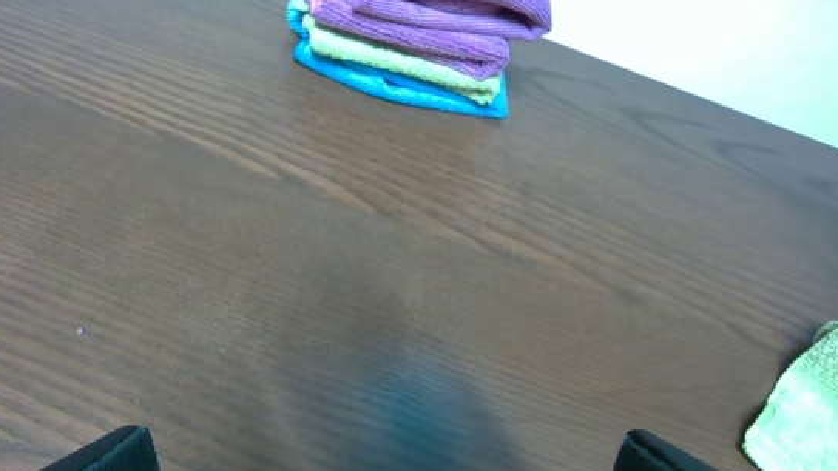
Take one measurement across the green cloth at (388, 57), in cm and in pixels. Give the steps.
Physical size ≈ 14.8 cm
Opposite edges: (309, 32), (497, 92)
Size in pixels = √((497 − 309)² + (92 − 32)²) = 197 px
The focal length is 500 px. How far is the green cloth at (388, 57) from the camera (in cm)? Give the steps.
Depth = focal length × physical size / size in pixels = 500 × 14.8 / 197 = 37.6 cm
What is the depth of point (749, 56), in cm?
51.8
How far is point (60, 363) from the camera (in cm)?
20.5
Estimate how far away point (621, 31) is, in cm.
52.4
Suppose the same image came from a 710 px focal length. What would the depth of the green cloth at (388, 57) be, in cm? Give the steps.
Depth = focal length × physical size / size in pixels = 710 × 14.8 / 197 = 53.3 cm
